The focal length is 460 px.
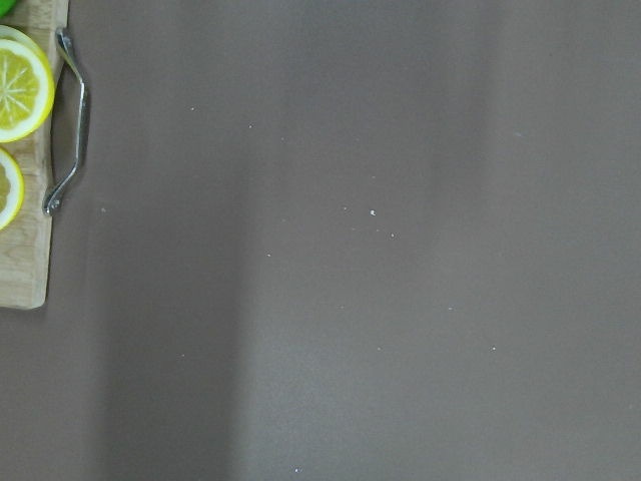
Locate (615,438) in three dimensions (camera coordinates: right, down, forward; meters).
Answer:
(0.202, 0.137, 0.316)

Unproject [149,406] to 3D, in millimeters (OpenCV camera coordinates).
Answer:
(-116, 113, 312)

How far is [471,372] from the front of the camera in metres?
0.313

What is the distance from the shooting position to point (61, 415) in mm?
312

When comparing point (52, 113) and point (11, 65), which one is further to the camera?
point (52, 113)

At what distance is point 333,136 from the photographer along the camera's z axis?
0.303 meters

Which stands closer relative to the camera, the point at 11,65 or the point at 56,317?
the point at 11,65

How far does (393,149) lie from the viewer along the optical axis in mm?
304

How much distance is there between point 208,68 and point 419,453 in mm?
293

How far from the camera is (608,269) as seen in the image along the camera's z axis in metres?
0.310

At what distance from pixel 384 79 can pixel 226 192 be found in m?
0.127

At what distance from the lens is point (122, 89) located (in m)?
0.300

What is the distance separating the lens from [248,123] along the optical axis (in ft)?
0.992

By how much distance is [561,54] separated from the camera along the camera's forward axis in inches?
11.88

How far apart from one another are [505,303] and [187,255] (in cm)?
21.4

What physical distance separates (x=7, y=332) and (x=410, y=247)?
0.902 feet

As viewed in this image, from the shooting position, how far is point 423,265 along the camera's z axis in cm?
30.9

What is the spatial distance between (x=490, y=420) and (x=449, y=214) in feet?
0.469

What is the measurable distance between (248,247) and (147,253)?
67mm

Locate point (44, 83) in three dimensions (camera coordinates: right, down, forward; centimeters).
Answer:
(-16.1, -9.0, 26.8)
